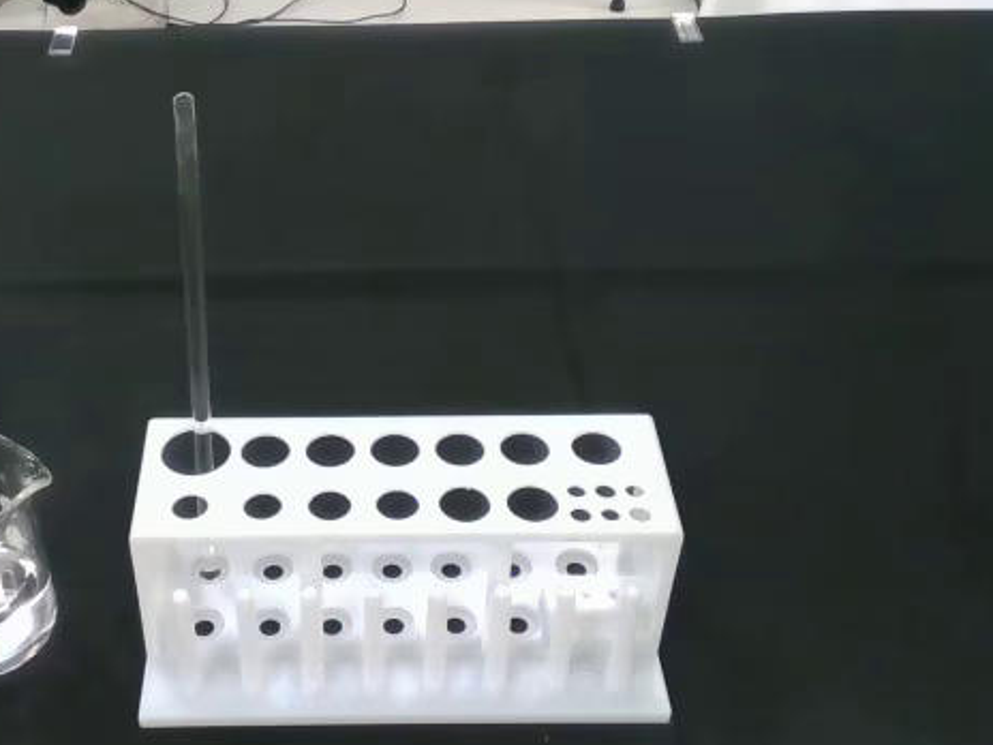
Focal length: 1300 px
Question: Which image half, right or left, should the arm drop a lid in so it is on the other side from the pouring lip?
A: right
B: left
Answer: A: right

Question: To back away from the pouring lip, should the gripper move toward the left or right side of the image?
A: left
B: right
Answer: B: right

